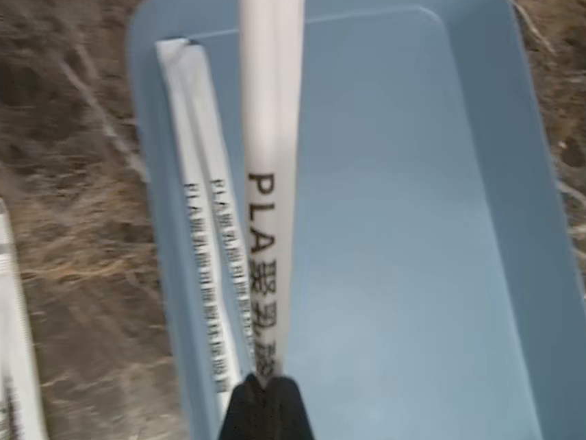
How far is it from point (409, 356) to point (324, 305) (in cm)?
5.1

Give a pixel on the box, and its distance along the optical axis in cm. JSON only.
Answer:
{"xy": [390, 238], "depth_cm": 24.9}

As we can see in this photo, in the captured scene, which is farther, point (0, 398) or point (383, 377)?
point (383, 377)

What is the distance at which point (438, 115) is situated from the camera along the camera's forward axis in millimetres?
257

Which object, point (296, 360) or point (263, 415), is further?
point (296, 360)

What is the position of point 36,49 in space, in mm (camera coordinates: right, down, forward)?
(-124, -77, 204)

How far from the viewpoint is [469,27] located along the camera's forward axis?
239 mm

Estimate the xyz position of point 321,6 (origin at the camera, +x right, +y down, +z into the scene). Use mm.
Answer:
(15, -106, 231)

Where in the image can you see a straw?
(270, 24)

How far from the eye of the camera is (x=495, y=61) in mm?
231

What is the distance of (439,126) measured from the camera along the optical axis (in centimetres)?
25.7

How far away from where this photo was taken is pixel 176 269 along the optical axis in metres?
0.212

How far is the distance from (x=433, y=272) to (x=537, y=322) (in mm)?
53

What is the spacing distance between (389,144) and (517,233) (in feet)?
0.246

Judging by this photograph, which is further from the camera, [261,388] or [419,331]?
[419,331]

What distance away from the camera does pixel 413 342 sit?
252mm

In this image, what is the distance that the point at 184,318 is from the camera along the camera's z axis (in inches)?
8.51

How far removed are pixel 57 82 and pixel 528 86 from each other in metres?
0.225

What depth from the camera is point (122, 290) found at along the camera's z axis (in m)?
0.217
